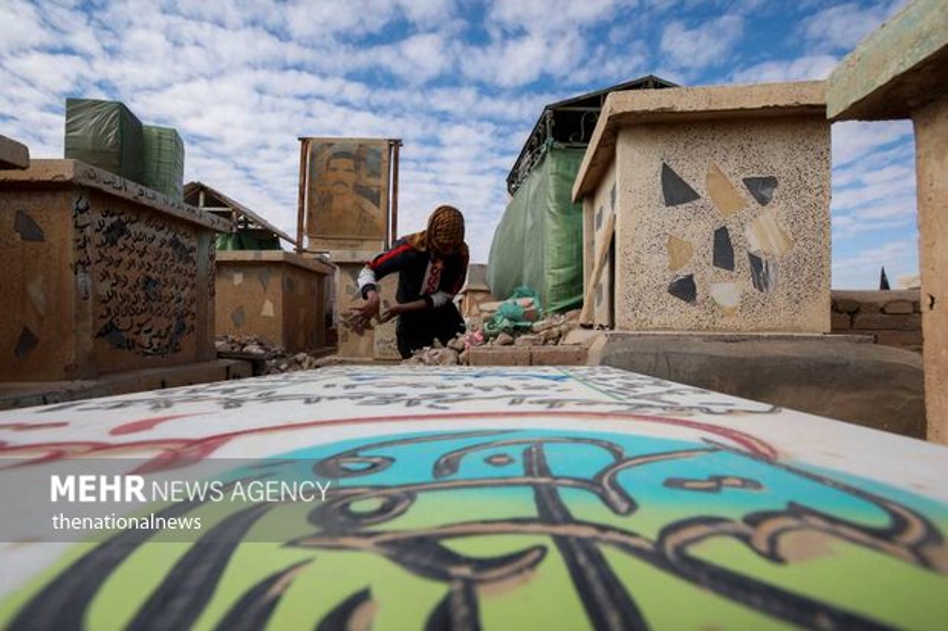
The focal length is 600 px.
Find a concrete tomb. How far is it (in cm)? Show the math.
Pixel: (711, 208)
Edge pixels: (647, 327), (775, 86)
Span in pixels = sqrt((775 - 647)^2 + (327 - 86)^2) = 273 px
Actual span: about 115.7 cm
Distance = focal length * actual span / span in pixels = 600 * 115.7 / 273 = 254.3 cm
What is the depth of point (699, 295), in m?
2.558
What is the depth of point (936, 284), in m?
1.615
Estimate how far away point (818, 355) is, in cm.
225.5
